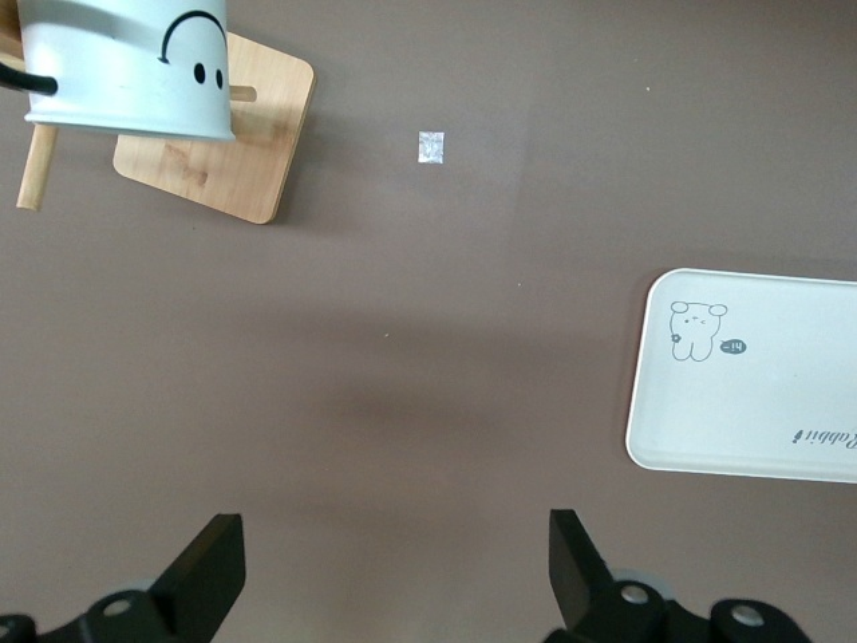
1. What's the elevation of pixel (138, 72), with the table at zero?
Its height is 285 mm.
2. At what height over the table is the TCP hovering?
I'd estimate 383 mm.
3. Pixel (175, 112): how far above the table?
Its height is 276 mm.
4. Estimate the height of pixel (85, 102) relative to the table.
Its height is 291 mm.
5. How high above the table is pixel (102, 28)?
It's 291 mm up.
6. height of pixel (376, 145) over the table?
It's 0 mm up.
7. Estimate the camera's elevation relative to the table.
The camera is at 533 mm.
